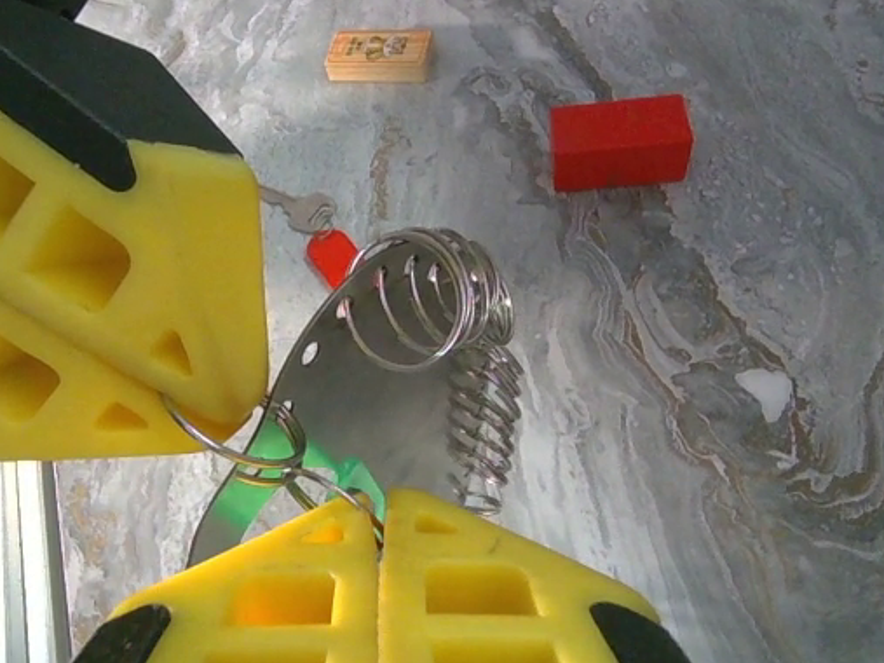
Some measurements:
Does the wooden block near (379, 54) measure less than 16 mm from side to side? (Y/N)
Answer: N
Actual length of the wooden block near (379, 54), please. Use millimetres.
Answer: 62
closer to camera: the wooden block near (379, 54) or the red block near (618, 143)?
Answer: red block
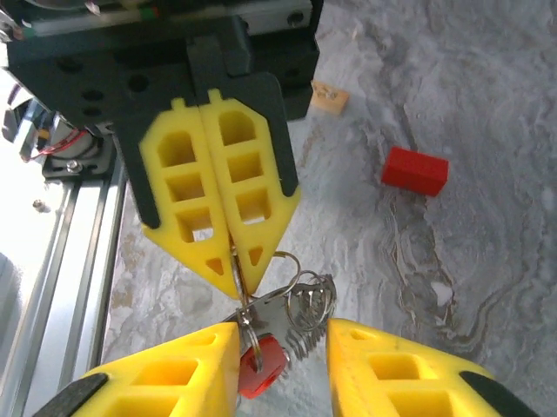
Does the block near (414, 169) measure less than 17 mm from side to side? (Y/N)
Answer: N
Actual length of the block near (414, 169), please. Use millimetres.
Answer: 62
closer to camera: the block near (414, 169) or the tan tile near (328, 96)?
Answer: block
